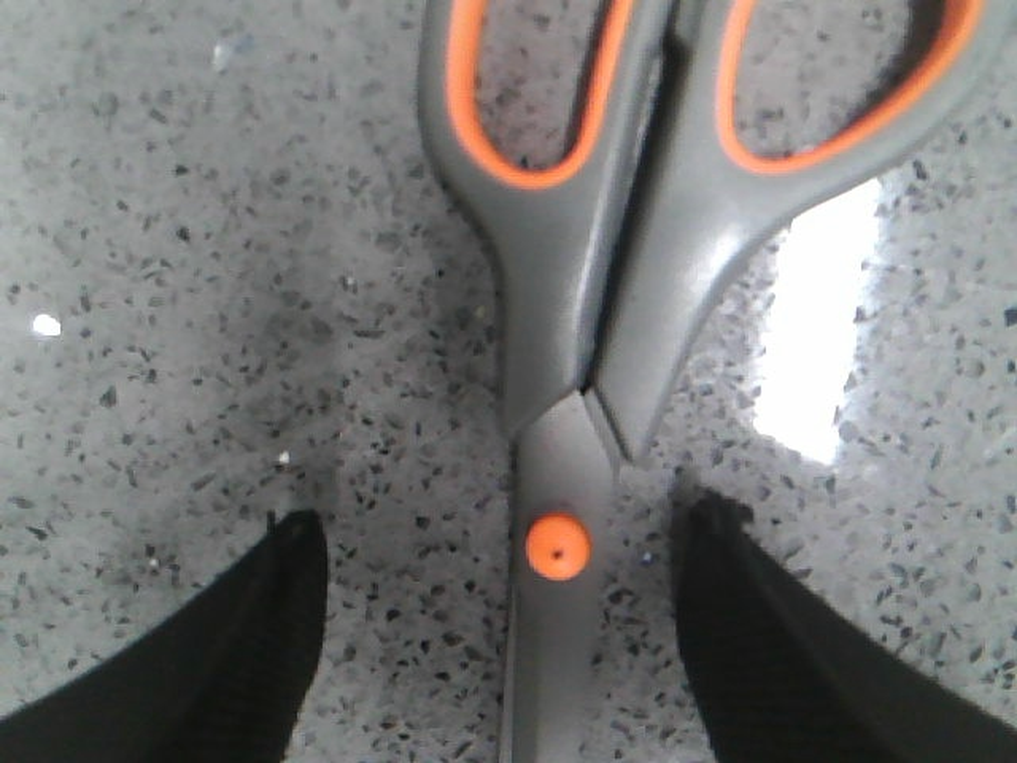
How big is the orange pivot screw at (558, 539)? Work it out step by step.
Physical span ≈ 1.0 cm
Edges: (558, 514), (558, 580)
Span in the image = 580 − 514 = 66 px
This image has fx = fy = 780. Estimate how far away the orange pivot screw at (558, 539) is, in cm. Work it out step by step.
Depth = focal length × physical span ÷ span in the image = 780 × 1.0 ÷ 66 = 11.8 cm
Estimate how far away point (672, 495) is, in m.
0.128
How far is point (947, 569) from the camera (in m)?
0.123
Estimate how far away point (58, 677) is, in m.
0.144
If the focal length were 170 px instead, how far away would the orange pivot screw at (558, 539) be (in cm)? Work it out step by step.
Depth = focal length × physical span ÷ span in the image = 170 × 1.0 ÷ 66 = 2.6 cm
